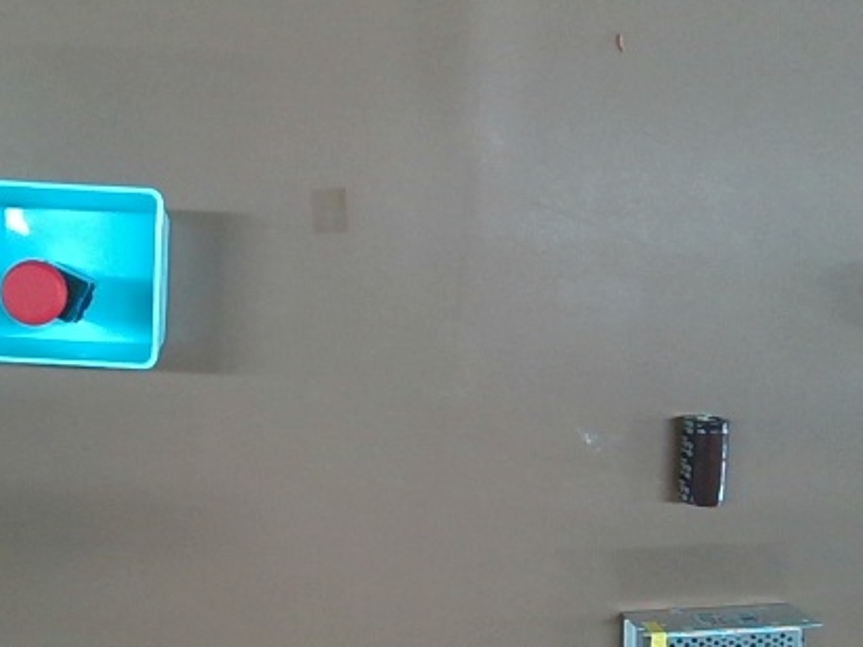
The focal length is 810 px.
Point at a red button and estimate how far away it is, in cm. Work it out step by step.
Pixel: (34, 292)
Edge pixels: (5, 278), (63, 307)
Size in the image = sqrt((63 - 5)^2 + (307 - 278)^2) = 65 px
Physical size: about 3.7 cm
Depth = focal length * physical size / size in the image = 810 * 3.7 / 65 = 46.1 cm
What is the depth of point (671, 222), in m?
0.567
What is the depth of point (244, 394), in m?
0.568
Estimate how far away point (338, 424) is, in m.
0.573
